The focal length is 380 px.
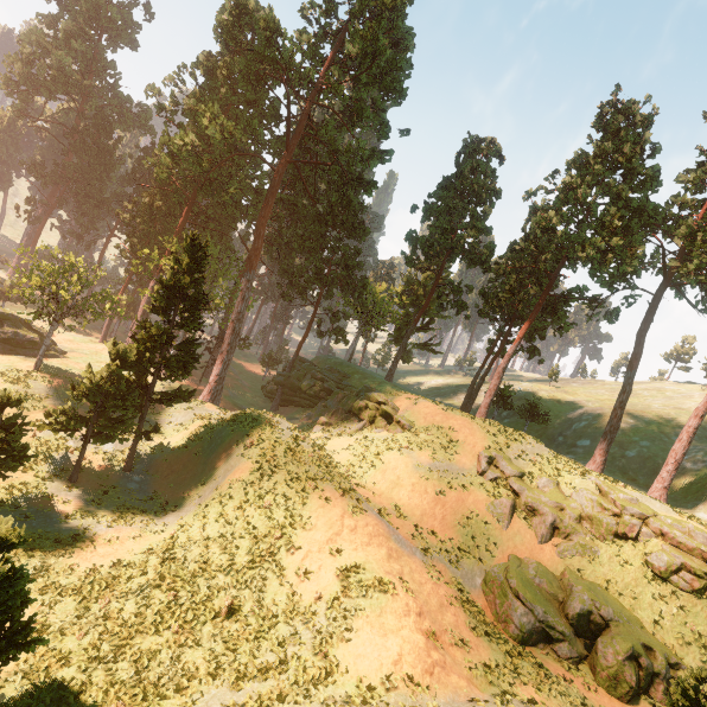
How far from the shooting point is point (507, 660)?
53.7ft

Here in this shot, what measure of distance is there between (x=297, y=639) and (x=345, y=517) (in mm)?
6394

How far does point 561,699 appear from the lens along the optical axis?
50.1ft

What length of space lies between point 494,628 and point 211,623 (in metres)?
12.8

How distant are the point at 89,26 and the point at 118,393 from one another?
7388 cm

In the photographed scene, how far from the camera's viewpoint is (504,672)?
15.7 meters

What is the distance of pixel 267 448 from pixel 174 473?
7786 millimetres

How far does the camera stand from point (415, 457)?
2806cm

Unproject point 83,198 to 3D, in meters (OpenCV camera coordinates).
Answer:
(-42.74, -24.49, 59.35)

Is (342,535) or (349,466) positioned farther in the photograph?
(349,466)

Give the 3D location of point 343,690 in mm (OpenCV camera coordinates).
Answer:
(-336, 10939, 12370)

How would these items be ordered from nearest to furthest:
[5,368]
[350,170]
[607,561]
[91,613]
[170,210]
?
[91,613] → [607,561] → [5,368] → [350,170] → [170,210]

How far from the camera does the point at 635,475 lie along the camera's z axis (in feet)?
115

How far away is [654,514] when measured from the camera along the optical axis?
22164mm

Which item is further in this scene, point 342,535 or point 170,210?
point 170,210

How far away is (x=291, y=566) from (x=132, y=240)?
142 ft

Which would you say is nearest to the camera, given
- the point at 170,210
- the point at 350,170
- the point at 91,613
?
the point at 91,613

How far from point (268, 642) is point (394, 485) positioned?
13.7 meters

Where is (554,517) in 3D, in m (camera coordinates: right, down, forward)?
(12.45, 10.18, 23.76)

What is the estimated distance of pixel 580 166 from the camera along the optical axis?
3161 cm

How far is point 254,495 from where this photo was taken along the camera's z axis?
20495 mm

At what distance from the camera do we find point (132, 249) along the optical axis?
4576cm

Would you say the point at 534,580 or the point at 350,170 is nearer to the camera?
the point at 534,580
